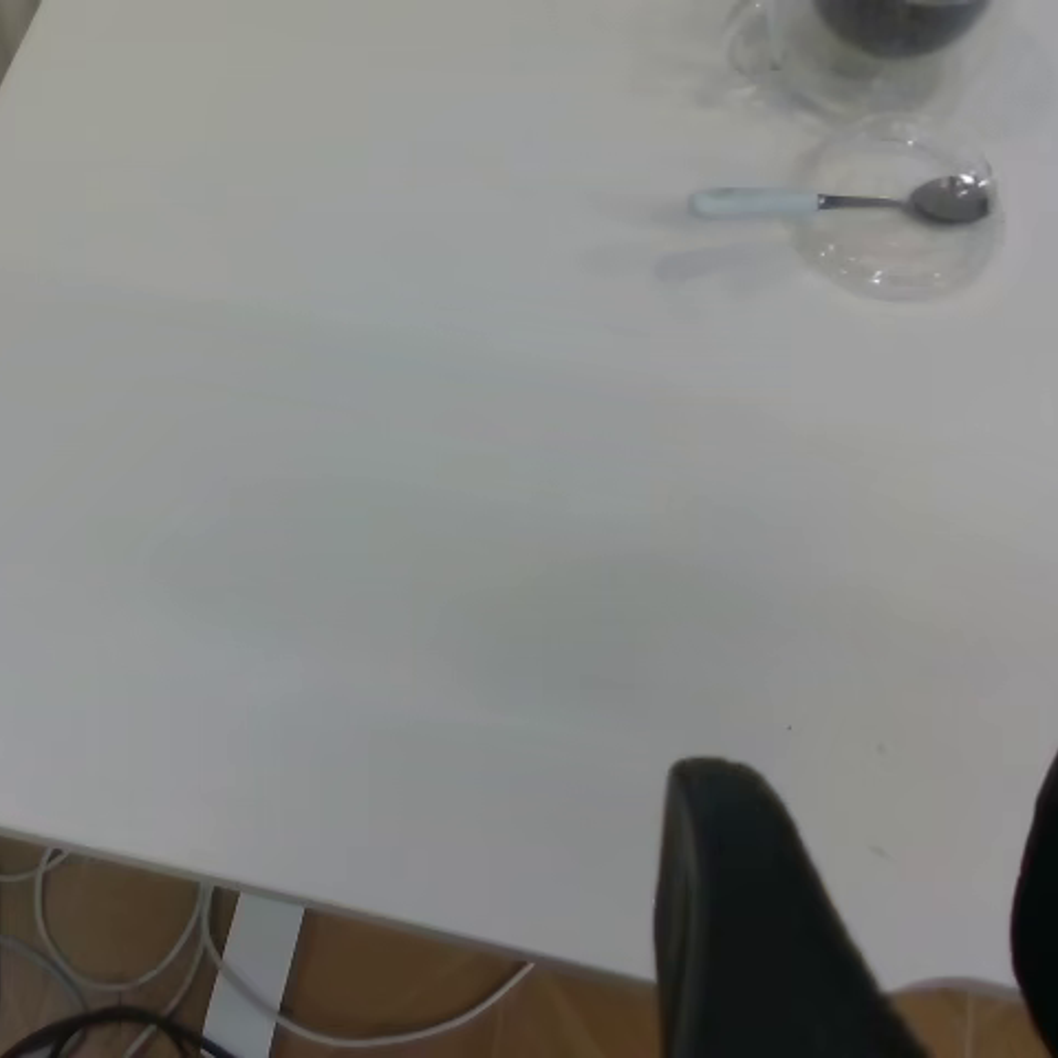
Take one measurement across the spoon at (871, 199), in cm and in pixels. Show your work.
Physical span ~ 12.6 cm
Endpoints: (691, 199), (990, 199)
Span in the image = 990 - 691 = 299 px
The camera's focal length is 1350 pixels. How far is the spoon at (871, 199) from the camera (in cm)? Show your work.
Distance from the camera = focal length * physical span / span in the image = 1350 * 12.6 / 299 = 56.9 cm
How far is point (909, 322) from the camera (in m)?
0.554
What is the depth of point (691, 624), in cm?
50.2
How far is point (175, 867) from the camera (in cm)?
47.2
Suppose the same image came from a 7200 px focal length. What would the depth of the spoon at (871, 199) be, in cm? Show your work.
Distance from the camera = focal length * physical span / span in the image = 7200 * 12.6 / 299 = 303.4 cm
